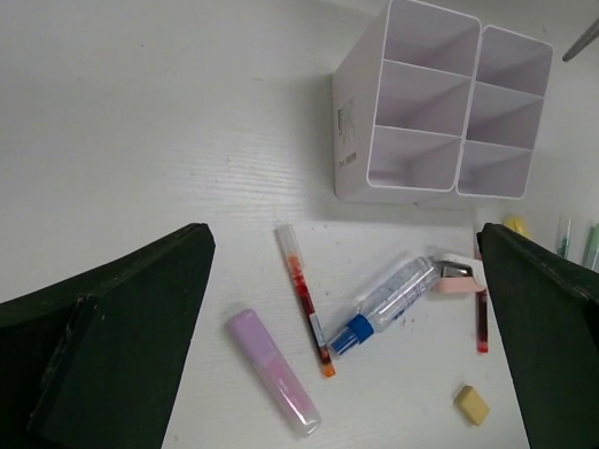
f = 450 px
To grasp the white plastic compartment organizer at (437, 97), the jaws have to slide right.
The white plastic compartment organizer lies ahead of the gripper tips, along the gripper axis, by 26 cm.
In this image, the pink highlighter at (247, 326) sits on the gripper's left.
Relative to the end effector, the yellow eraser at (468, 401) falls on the right.
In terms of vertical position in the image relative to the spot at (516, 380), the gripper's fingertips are further up.
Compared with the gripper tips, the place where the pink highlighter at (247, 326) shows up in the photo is lower.
